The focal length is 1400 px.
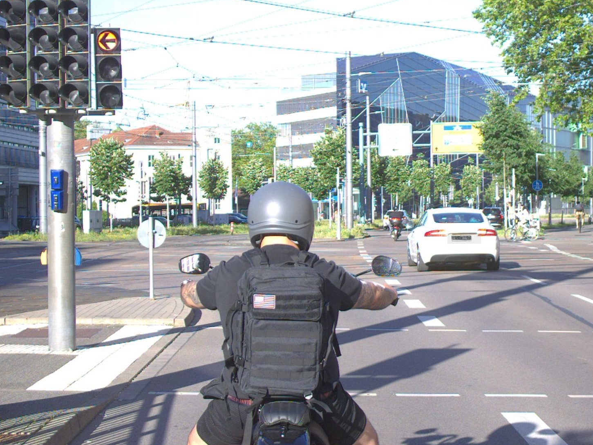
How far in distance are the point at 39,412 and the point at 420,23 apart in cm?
2544

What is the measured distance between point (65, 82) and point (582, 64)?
190 ft

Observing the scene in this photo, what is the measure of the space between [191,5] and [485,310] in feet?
35.5

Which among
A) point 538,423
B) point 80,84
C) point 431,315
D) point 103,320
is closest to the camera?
point 538,423

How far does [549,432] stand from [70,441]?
323 centimetres

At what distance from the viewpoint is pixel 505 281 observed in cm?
2745

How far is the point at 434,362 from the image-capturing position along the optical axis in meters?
13.7

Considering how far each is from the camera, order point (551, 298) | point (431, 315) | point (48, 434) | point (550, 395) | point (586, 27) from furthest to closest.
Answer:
point (586, 27), point (551, 298), point (431, 315), point (550, 395), point (48, 434)

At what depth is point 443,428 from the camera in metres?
9.74

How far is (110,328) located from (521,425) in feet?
26.3

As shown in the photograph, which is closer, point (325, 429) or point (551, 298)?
point (325, 429)

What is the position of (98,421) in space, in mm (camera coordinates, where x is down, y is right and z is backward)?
(1353, -1355, -9633)

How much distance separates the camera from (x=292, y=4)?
106ft

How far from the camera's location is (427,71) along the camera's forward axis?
1698 inches

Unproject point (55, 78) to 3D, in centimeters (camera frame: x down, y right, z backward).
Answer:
(-140, -237, -1381)

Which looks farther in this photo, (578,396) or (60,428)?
(578,396)

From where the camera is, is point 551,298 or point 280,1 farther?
point 280,1

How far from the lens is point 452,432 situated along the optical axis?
31.0ft

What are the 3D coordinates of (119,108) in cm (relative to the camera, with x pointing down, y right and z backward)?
(-111, -175, -1386)

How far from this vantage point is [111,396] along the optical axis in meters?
11.1

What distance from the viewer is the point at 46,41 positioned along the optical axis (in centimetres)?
1395

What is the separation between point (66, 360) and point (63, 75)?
111 inches

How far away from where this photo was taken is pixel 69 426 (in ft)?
29.2
